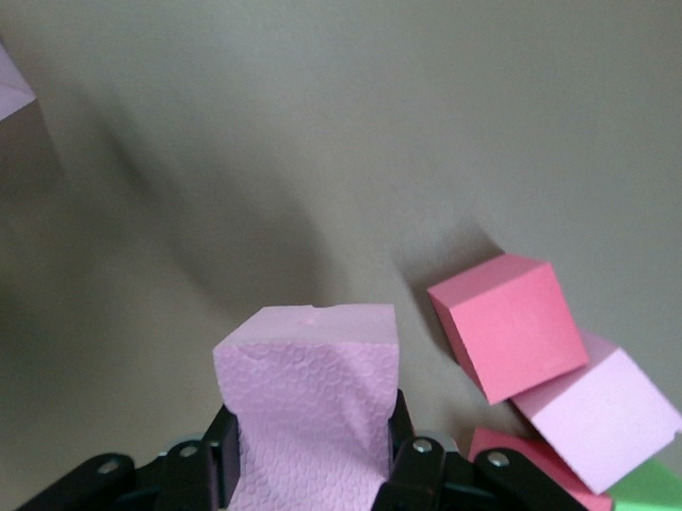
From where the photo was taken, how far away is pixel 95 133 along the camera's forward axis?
272 mm

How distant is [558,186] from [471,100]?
81mm

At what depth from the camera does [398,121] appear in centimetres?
26.9

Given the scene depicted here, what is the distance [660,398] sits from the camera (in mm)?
222

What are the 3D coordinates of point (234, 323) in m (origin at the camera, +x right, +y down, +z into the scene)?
(-0.074, 0.045, 0.283)

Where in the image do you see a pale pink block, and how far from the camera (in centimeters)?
(310, 394), 13.2 centimeters

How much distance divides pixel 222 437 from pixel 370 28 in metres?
0.251

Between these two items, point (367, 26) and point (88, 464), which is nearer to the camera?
point (88, 464)

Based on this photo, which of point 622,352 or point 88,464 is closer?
point 88,464

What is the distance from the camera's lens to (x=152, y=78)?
268 millimetres

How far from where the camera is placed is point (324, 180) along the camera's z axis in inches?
10.75

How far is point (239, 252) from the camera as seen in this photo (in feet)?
0.912

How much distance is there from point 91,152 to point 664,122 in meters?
0.378

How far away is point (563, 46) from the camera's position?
0.262 metres

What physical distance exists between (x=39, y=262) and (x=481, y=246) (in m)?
0.301

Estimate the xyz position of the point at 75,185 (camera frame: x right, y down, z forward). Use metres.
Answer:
(-0.181, -0.048, 0.275)

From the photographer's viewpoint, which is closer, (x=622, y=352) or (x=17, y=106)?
(x=622, y=352)

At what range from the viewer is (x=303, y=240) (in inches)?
10.89
